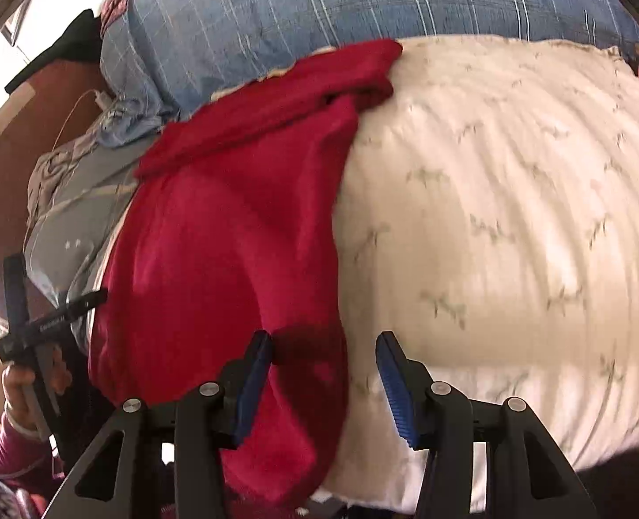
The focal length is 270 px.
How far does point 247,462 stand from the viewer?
114mm

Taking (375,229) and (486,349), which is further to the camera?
(375,229)

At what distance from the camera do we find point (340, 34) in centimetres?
31.7

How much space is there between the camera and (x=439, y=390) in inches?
2.81

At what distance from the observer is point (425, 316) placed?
4.52 inches

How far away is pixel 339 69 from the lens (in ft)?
0.752

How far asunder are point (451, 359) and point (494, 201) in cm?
8.3

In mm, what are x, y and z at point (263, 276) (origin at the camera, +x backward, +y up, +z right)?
(-139, -9, -29)

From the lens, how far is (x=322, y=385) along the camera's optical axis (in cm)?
11.5

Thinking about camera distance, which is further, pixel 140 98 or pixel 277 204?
pixel 140 98

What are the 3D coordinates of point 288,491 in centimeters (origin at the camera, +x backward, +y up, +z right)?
(-9.6, -11.3, -1.5)

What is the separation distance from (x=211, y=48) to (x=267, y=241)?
487 mm

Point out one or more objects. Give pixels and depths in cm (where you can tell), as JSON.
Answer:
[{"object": "garment", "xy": [226, 238], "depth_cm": 17.4}, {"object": "cover", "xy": [514, 228], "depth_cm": 10.8}, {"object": "wooden headboard", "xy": [27, 150]}]

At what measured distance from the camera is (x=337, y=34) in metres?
0.317

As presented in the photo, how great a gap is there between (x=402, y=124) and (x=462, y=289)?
124 mm

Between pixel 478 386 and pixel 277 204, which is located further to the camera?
pixel 277 204

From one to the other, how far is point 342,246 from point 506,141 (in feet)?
0.408

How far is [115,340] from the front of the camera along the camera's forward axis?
199 mm
